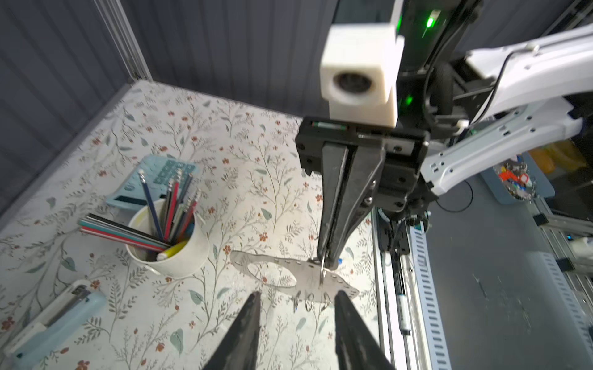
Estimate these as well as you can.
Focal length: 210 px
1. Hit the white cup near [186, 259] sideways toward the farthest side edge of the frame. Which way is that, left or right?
Right.
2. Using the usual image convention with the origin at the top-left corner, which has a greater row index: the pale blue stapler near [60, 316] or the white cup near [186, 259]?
The pale blue stapler.
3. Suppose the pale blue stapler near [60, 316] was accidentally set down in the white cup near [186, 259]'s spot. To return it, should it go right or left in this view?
Left.
